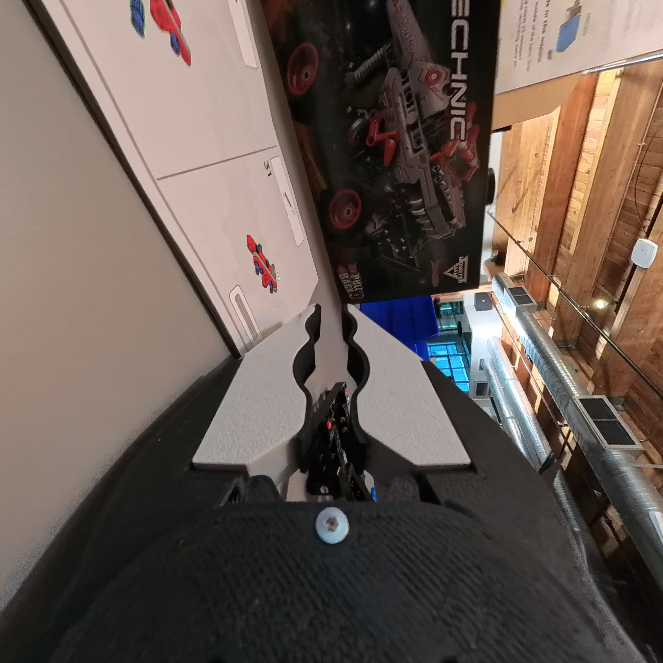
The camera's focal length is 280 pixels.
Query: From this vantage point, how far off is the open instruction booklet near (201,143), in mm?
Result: Approximately 106 mm.
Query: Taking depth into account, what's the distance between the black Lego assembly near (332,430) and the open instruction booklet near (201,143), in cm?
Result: Approximately 15.4 cm.
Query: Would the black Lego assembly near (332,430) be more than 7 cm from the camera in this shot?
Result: Yes.
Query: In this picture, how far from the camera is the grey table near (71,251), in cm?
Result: Approximately 6.4 cm.
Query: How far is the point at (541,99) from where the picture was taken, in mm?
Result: Approximately 326 mm.
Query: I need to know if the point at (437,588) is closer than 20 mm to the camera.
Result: No.
